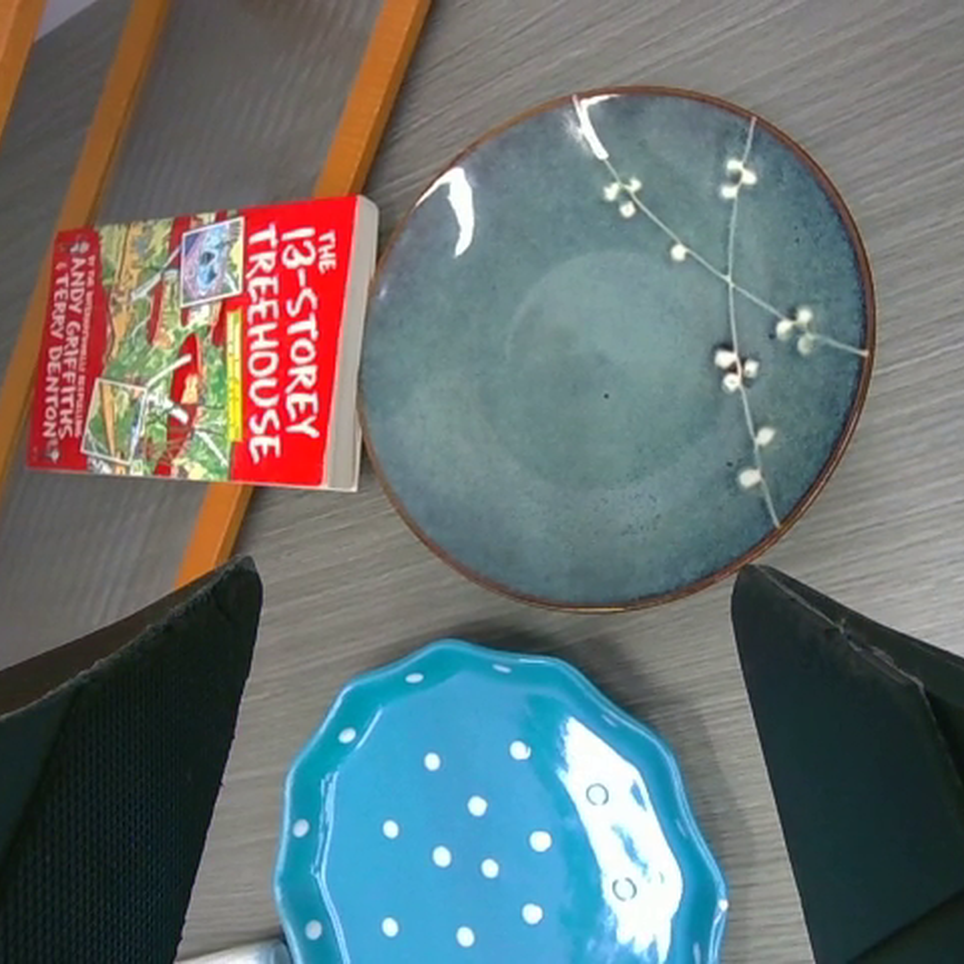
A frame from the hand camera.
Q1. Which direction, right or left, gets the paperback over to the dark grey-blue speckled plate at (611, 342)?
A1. right

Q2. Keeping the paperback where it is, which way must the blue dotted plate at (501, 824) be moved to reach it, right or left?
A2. left

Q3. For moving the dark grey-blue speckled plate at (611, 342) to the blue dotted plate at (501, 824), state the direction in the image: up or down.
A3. down

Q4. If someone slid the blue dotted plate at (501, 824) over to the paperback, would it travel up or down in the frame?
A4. up

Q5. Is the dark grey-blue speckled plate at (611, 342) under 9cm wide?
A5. nope

